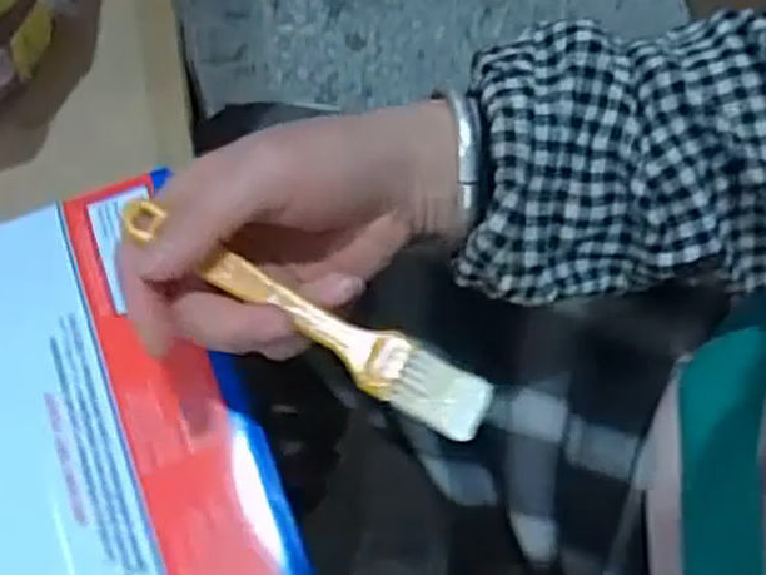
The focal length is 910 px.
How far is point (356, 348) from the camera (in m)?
0.31
